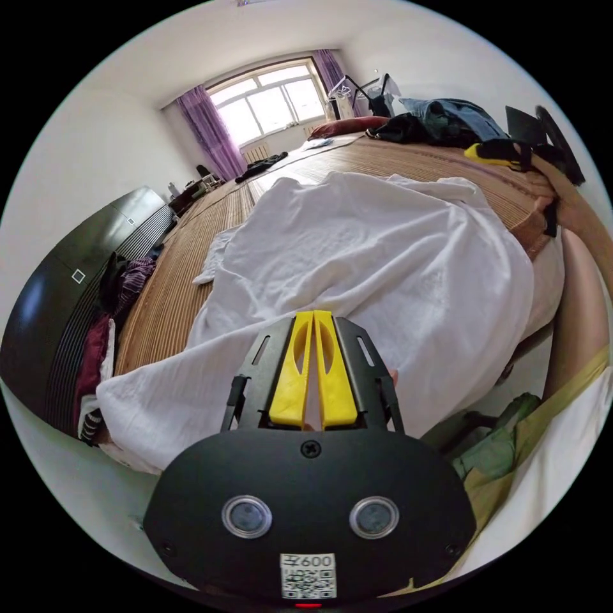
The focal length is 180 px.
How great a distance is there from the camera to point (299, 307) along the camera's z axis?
0.814ft

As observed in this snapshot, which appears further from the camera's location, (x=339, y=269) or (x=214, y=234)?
(x=214, y=234)

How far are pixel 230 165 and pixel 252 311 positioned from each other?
192.55 inches

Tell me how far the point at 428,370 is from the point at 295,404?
0.15 m

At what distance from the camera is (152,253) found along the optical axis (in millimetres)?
829

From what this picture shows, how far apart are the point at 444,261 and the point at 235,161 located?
4.96m

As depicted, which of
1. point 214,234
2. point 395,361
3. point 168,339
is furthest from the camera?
point 214,234

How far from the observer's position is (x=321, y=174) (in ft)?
1.95

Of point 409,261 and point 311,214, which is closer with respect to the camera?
point 409,261

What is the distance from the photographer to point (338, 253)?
290 mm

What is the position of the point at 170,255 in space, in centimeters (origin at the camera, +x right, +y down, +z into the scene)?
(-68.1, -28.0, 70.1)

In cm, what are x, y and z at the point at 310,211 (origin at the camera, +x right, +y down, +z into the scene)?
(0.2, -24.6, 39.9)

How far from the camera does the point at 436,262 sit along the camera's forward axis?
210 mm

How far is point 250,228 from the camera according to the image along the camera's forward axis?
421 millimetres

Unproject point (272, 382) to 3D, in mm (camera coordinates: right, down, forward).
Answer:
(-17, 31, 75)

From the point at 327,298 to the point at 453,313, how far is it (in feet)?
0.52

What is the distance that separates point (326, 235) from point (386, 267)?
0.15 metres

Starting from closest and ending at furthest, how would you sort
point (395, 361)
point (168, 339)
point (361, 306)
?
1. point (395, 361)
2. point (361, 306)
3. point (168, 339)

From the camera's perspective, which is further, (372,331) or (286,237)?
(286,237)

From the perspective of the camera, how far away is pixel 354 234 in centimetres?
30.3

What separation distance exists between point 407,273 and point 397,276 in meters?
0.01

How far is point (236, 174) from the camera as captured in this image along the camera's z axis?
133.39 inches

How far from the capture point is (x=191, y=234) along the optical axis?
74.8 centimetres
